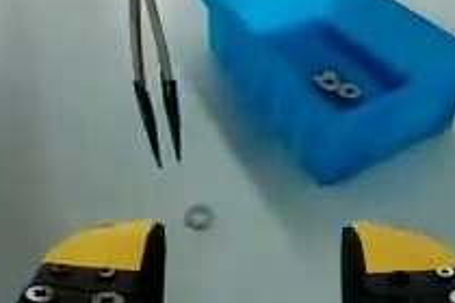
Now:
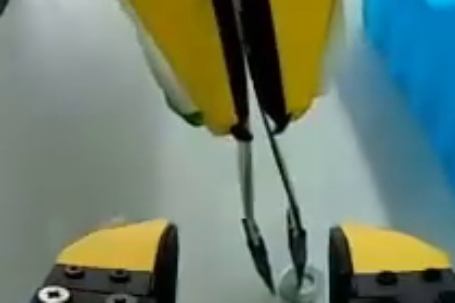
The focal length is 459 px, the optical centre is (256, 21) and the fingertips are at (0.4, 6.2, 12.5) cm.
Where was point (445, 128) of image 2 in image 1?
[275, 112]
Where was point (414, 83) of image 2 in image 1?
[251, 86]
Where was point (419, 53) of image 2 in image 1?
[251, 66]
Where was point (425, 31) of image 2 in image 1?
[255, 51]
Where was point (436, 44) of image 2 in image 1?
[264, 59]
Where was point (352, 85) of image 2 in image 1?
[209, 95]
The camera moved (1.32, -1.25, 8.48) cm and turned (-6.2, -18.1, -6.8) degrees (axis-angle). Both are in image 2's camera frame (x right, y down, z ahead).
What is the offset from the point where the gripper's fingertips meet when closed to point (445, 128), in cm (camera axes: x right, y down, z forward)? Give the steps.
Same point in image 1: (275, 112)
Lens distortion: too large to triangulate
Depth ~ 16.1 cm
Right of the camera ~ 7.2 cm
Down from the camera ~ 4.1 cm
Offset = (right, down, depth) - fingertips = (7.2, 4.1, 16.1) - (0.4, 6.2, 12.5) = (6.8, -2.1, 3.6) cm
Would closing now pinch that exact spot? no
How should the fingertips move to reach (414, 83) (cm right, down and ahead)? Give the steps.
Same point in image 1: (251, 86)
Lens distortion: too large to triangulate
Depth ~ 18.7 cm
Right of the camera ~ 6.8 cm
Down from the camera ~ 2.6 cm
Offset = (right, down, depth) - fingertips = (6.8, 2.6, 18.7) - (0.4, 6.2, 12.5) = (6.4, -3.6, 6.2) cm
Would closing now pinch that exact spot? no
